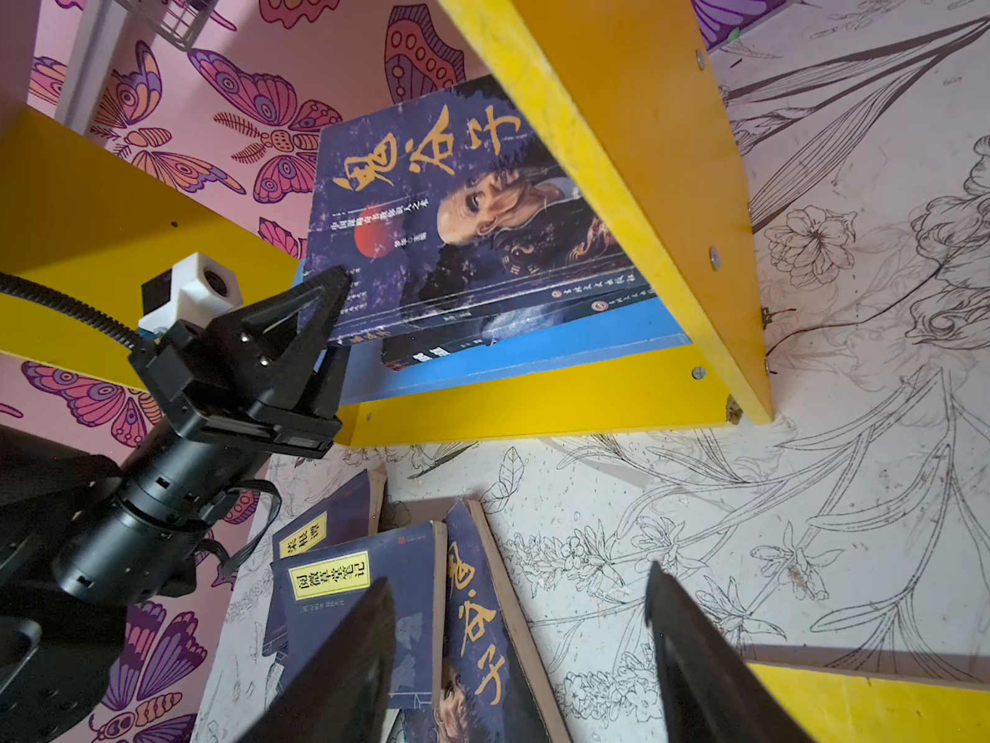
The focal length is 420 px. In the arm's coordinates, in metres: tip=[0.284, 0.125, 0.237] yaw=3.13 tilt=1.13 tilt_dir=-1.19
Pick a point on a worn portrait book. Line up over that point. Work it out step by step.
Worn portrait book: at (454, 218)
Going straight down, the gripper lands at: (753, 609)
Error right in the picture ≈ -0.063 m
Error up in the picture ≈ 0.178 m
Picture right, in the arm's axes = (cos(yaw), sin(yaw)) = (cos(3.13), sin(3.13)) = (-1.000, 0.012)
Picture up, in the arm's axes = (-sin(yaw), cos(yaw)) = (-0.012, -1.000)
Move = error right × picture right + error up × picture up = -0.063 × (-1.000, 0.012) + 0.178 × (-0.012, -1.000) = (0.061, -0.179) m
Goal = tip + move = (0.284, 0.125) + (0.061, -0.179) = (0.345, -0.054) m
Length of the move = √(0.061² + (-0.179)²) = 0.189 m
Lined up before the move (within 0.02 m)? 0.189 ≥ 0.02, so no
